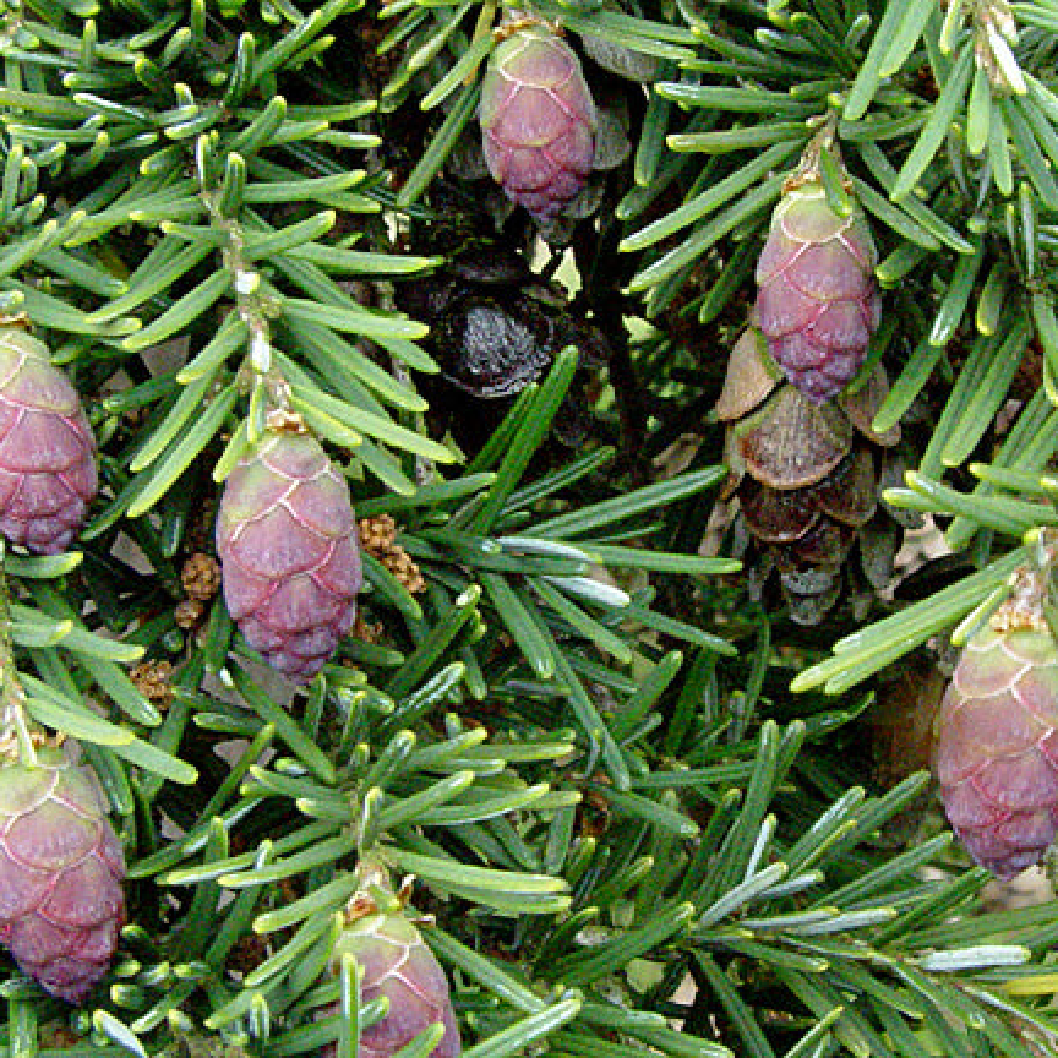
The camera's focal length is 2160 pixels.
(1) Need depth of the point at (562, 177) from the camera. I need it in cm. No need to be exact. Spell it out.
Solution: Eighteen centimetres
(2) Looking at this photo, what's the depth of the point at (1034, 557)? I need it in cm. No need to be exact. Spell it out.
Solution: Sixteen centimetres
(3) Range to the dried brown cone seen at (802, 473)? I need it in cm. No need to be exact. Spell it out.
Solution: Nineteen centimetres
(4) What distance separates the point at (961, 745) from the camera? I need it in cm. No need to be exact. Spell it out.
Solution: Seventeen centimetres
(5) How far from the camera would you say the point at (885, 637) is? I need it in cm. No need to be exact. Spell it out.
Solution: Sixteen centimetres
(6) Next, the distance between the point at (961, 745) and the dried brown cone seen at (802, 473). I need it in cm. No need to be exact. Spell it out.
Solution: Three centimetres
